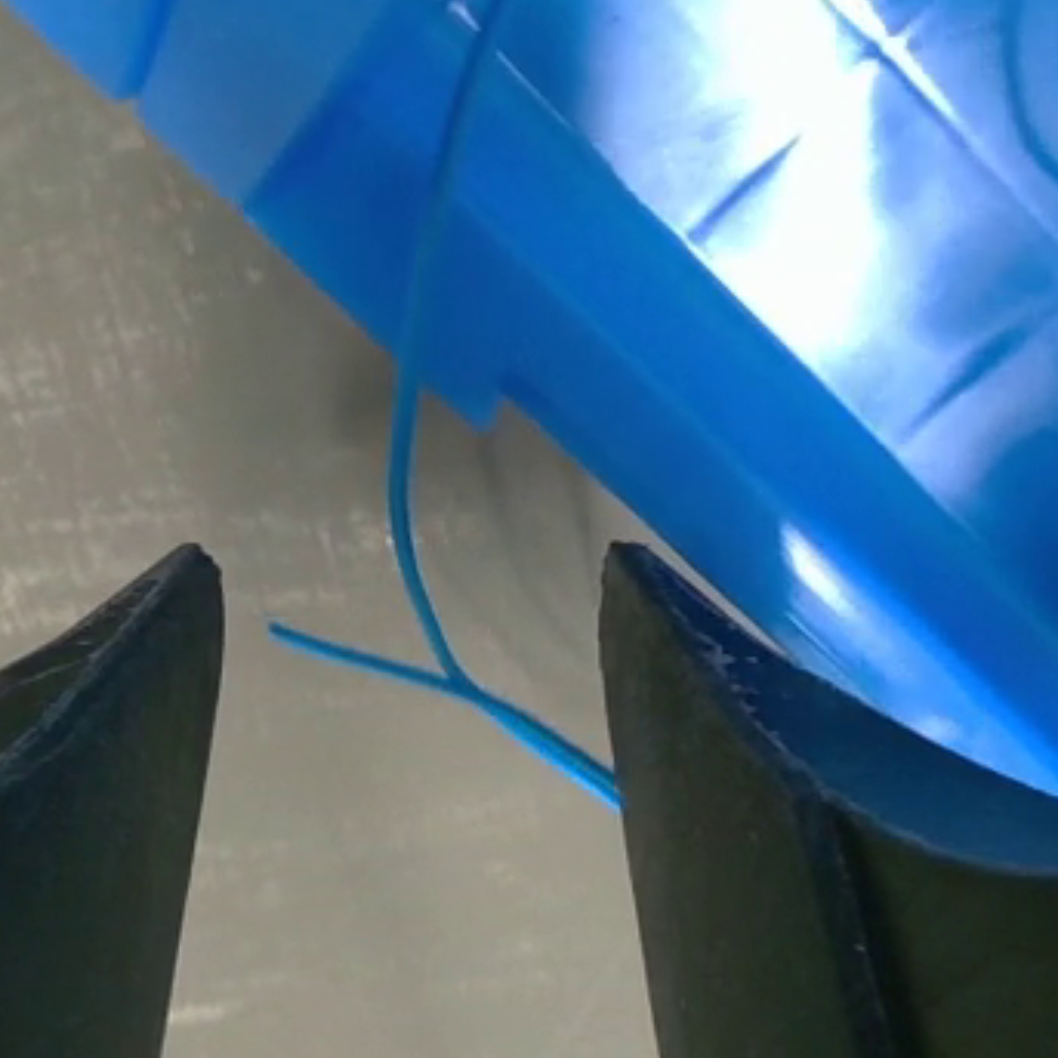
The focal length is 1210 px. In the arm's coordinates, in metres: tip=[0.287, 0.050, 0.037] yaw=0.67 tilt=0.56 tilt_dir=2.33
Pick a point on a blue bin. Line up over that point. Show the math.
Blue bin: pixel (794, 248)
Where the gripper would land: (422, 494)
Error right in the picture ≈ 0.048 m
Error up in the picture ≈ 0.038 m
Picture right, in the arm's axes = (cos(yaw), sin(yaw)) = (cos(0.67), sin(0.67)) = (0.784, 0.621)
Picture up, in the arm's axes = (-sin(yaw), cos(yaw)) = (-0.621, 0.784)
Move = error right × picture right + error up × picture up = 0.048 × (0.784, 0.621) + 0.038 × (-0.621, 0.784) = (0.014, 0.060) m
New position = tip + move = (0.287, 0.050) + (0.014, 0.060) = (0.301, 0.110) m
Length of the move = √(0.014² + 0.060²) = 0.062 m
Already lined up (within 0.02 m)? 0.062 ≥ 0.02, so no
